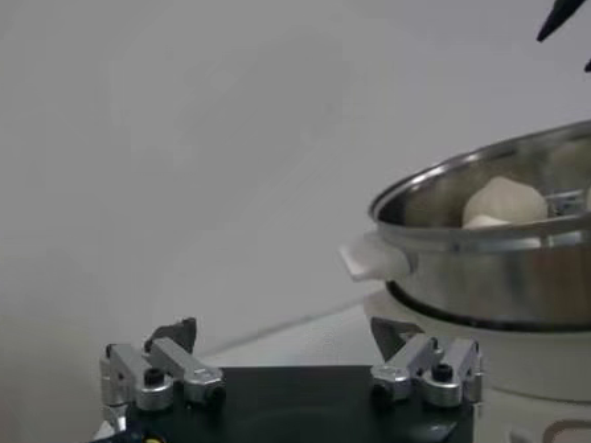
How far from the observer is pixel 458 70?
69.6 cm

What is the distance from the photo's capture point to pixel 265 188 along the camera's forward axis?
69.8cm

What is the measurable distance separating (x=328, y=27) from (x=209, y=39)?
18.0 cm

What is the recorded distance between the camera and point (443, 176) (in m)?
0.498

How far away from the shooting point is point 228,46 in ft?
2.142

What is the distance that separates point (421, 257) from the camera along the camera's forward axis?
1.075 ft

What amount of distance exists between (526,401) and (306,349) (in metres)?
0.380

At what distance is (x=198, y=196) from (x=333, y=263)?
0.813ft

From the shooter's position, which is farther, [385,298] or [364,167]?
[364,167]

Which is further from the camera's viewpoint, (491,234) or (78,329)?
(78,329)

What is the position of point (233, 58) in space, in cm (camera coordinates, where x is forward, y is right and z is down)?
(65.7, -9.5, -24.6)

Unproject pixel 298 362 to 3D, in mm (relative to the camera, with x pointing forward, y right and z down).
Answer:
(619, 3, 201)

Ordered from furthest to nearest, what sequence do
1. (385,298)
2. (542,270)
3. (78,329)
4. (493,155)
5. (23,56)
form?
(78,329) → (23,56) → (493,155) → (385,298) → (542,270)

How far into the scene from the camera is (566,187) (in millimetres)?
484

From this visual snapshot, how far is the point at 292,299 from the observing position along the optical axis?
2.420 ft

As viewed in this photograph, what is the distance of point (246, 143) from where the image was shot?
2.236ft

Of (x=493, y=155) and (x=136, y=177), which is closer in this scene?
(x=493, y=155)

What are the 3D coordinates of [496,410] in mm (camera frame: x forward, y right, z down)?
(322, 143, 135)

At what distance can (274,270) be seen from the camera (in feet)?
2.378

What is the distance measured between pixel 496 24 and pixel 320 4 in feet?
0.884

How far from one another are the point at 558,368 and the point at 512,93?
54.4cm

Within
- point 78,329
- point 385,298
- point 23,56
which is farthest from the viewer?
point 78,329

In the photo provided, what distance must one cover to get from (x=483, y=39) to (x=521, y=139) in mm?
270
